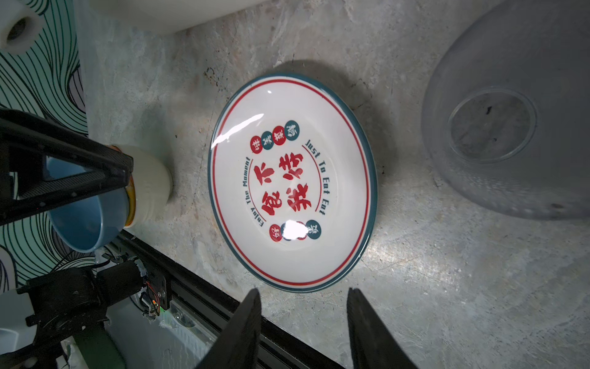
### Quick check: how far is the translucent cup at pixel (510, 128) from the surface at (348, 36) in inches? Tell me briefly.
Roughly 5.2 in.

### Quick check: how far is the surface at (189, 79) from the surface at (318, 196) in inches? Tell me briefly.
Roughly 9.5 in.

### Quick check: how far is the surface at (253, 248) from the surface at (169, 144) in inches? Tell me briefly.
Roughly 8.8 in.

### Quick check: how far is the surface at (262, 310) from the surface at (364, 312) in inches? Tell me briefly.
Roughly 9.3 in.

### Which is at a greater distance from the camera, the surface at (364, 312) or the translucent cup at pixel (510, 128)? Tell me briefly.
The translucent cup at pixel (510, 128) is deeper.

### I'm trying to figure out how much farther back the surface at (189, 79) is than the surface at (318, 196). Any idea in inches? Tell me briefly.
Around 3.3 in, I think.

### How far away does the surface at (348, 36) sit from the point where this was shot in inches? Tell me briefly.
It's about 6.8 in away.

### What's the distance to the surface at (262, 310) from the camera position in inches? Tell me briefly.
Looks like 10.6 in.

